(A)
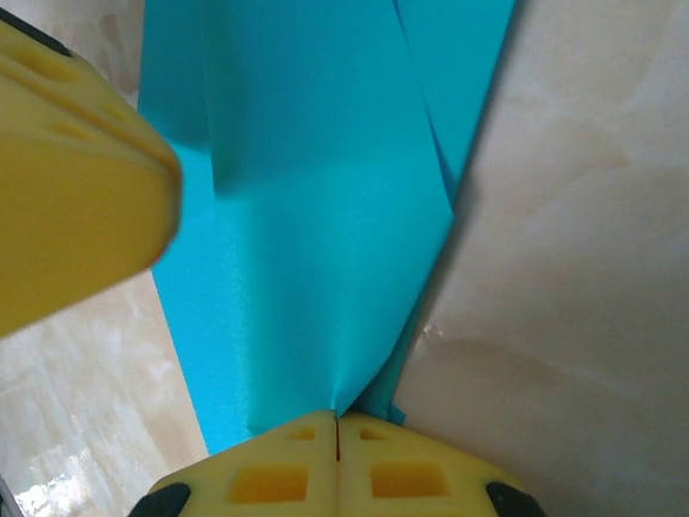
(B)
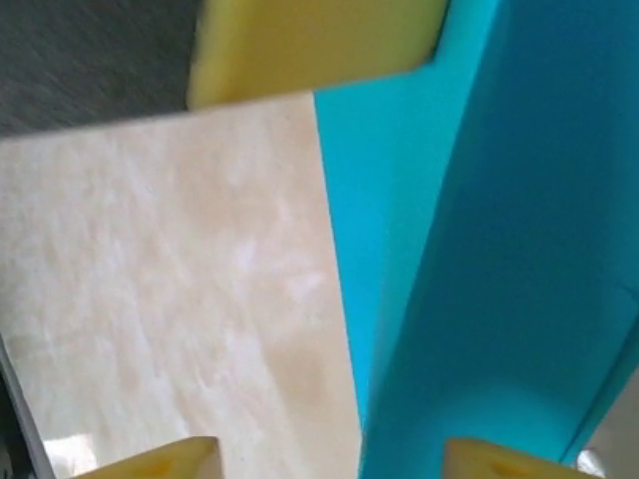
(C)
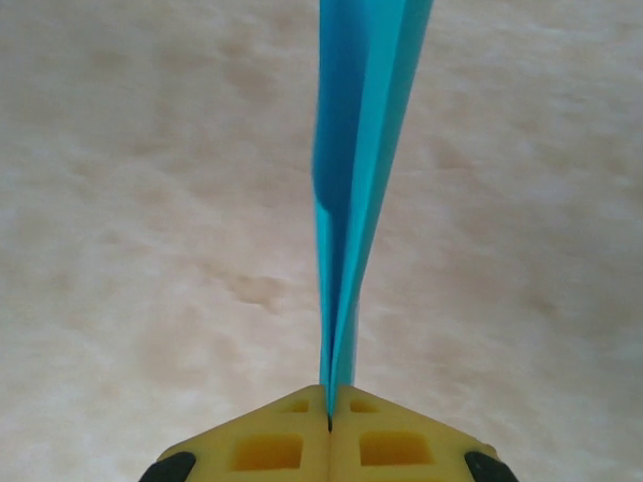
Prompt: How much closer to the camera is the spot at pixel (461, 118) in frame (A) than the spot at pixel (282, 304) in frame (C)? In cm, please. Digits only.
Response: 26.8

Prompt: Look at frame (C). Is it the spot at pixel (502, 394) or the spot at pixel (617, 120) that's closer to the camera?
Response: spot at pixel (502, 394)

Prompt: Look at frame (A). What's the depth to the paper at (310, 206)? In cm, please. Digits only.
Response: 8.4

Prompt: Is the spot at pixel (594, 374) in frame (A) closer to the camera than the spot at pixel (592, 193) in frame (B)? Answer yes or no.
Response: yes

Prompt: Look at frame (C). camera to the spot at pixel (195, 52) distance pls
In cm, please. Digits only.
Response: 46.1

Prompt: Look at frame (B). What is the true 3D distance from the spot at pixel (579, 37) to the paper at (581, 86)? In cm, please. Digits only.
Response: 0.7

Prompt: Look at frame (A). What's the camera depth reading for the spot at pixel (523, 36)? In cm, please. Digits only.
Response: 6.2

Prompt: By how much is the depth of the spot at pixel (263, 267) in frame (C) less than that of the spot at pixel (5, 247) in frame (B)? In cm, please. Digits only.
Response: 6.2

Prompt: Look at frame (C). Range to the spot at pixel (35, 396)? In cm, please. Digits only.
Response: 33.0

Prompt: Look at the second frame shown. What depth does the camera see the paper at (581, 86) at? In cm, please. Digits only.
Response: 9.2

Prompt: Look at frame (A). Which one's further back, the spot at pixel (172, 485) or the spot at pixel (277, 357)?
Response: spot at pixel (277, 357)

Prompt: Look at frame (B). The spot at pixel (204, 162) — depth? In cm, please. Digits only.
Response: 19.9

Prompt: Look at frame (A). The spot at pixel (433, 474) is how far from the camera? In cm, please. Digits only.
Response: 7.1

